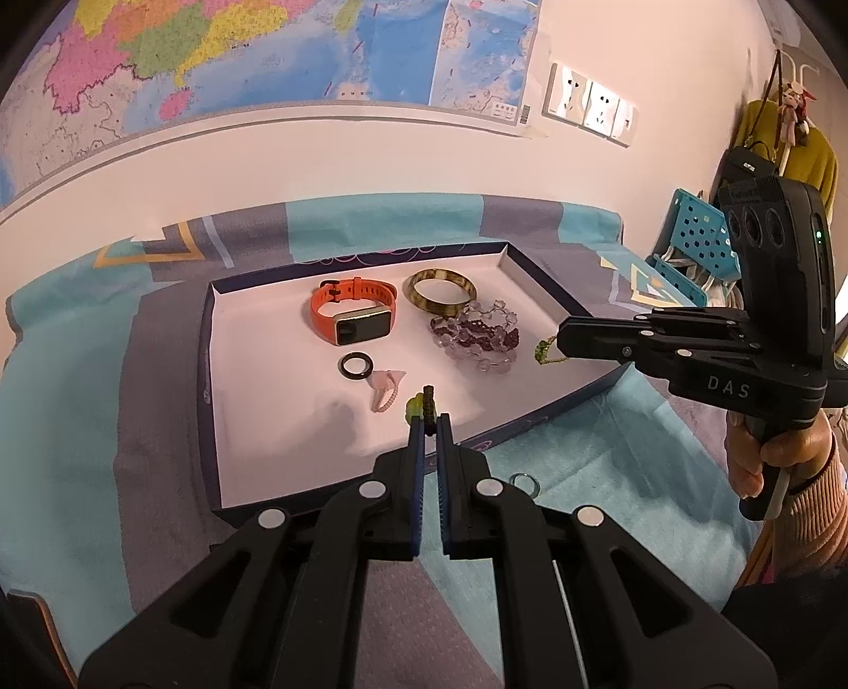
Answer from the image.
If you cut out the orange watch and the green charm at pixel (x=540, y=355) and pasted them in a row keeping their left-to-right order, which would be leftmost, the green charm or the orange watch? The orange watch.
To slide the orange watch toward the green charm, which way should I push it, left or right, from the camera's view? Right.
